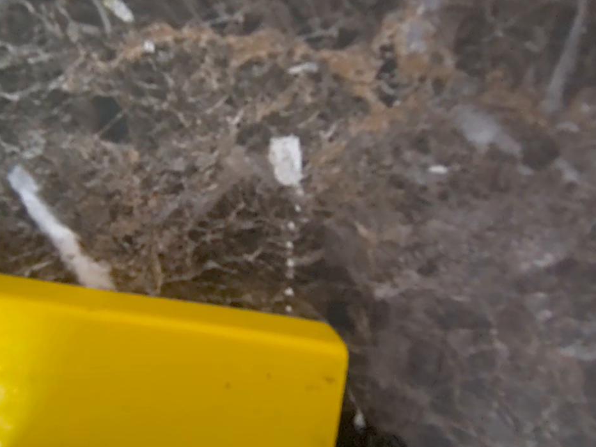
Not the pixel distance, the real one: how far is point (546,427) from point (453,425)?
0.8 inches
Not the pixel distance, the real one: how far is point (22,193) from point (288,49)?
2.5 inches
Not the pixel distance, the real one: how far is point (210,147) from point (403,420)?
2.8 inches
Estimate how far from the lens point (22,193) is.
3.2 inches
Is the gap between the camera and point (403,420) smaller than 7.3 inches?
yes
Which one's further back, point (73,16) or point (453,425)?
point (453,425)
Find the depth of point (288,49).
3.5 inches
